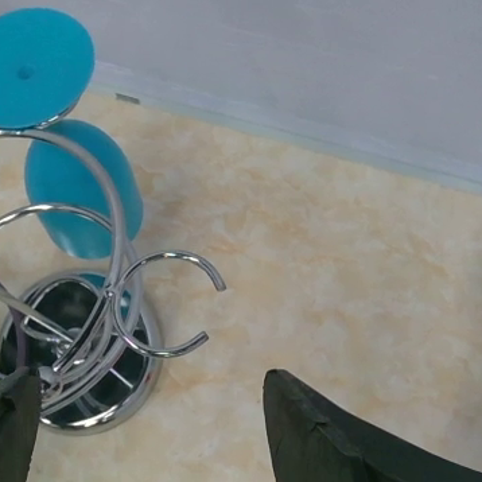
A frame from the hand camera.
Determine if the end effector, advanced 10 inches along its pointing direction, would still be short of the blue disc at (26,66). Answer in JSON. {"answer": false}
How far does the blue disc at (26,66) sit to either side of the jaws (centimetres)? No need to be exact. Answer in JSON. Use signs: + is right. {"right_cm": -7}
